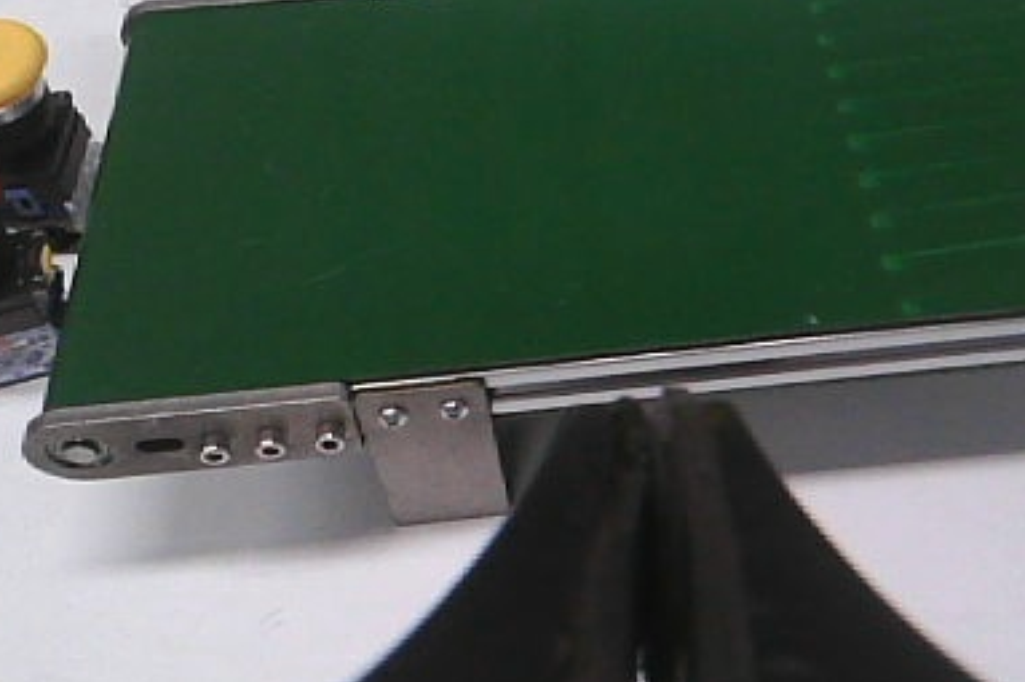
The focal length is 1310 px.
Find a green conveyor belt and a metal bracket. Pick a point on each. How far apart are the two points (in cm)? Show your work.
Green conveyor belt: at (557, 169), depth ≈ 37.8 cm
Metal bracket: at (426, 434), depth ≈ 34.6 cm
Gap across the image ≈ 7.7 cm
Depth gap = 37.8 - 34.6 = 3.2 cm
Total distance = √(gap across the image² + depth gap²) = √(7.7² + 3.2²) = 8.3 cm
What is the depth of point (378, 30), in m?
0.419
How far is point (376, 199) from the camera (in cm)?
37.2
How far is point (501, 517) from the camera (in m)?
0.380
